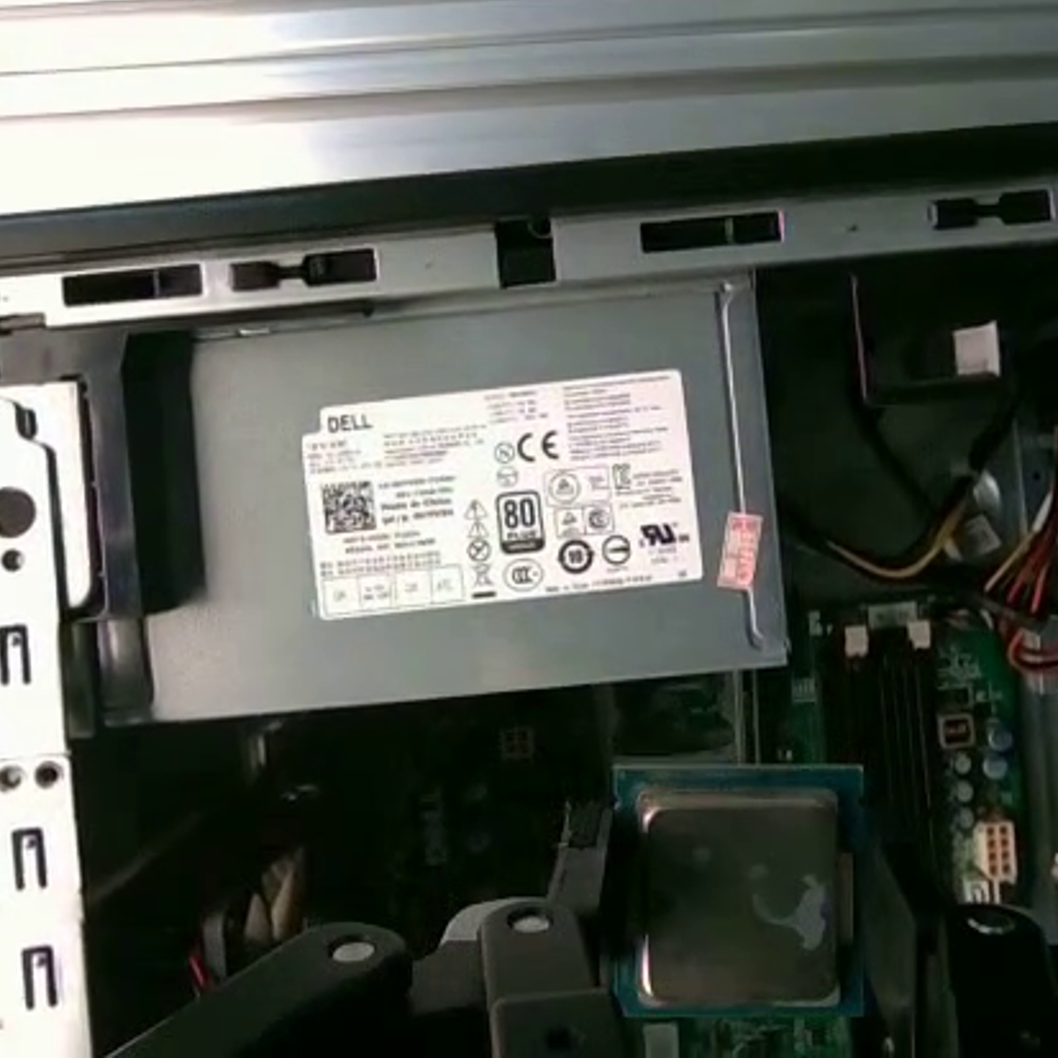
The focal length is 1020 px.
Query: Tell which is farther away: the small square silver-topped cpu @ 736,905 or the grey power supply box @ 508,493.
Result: The farther one is the grey power supply box.
